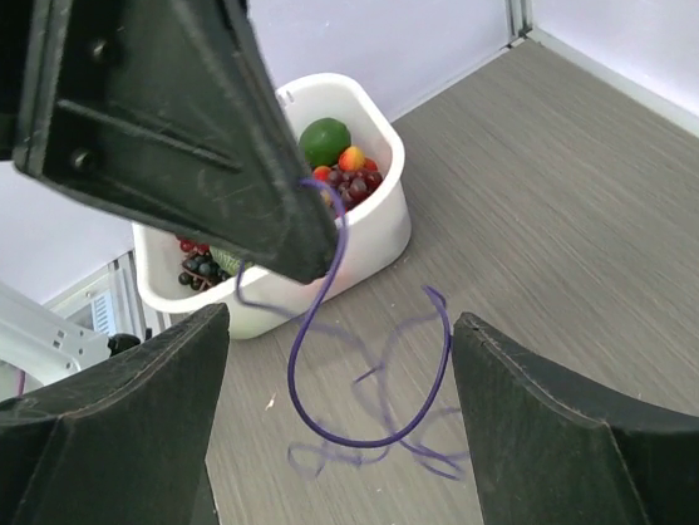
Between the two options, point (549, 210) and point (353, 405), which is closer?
point (353, 405)

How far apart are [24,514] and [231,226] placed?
88mm

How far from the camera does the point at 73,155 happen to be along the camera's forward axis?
0.437ft

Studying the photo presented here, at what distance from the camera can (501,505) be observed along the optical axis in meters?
0.104

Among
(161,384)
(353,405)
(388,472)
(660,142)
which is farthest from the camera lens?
(660,142)

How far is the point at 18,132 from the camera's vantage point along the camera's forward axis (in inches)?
5.05

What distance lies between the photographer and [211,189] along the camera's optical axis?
135 mm

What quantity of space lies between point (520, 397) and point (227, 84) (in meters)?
0.100

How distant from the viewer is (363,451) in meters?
0.518

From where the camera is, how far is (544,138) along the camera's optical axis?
0.660m

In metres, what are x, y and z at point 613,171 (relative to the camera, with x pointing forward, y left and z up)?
(0.594, -0.320, 0.111)

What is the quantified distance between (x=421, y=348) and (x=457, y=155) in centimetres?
29.4

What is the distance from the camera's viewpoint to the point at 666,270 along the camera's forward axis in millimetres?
509

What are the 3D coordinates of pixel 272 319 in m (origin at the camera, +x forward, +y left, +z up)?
(0.611, 0.095, -0.071)

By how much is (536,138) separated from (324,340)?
392mm

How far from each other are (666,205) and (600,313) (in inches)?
6.13

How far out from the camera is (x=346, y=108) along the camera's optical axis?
660 mm

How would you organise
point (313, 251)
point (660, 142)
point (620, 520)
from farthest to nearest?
point (660, 142) → point (313, 251) → point (620, 520)

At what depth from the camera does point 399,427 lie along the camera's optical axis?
519 millimetres

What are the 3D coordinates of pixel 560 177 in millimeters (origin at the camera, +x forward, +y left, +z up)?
(616, -265, 107)

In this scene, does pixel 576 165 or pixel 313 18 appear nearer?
pixel 576 165

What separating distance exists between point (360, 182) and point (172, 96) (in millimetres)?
491

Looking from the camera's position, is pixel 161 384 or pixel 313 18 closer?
pixel 161 384
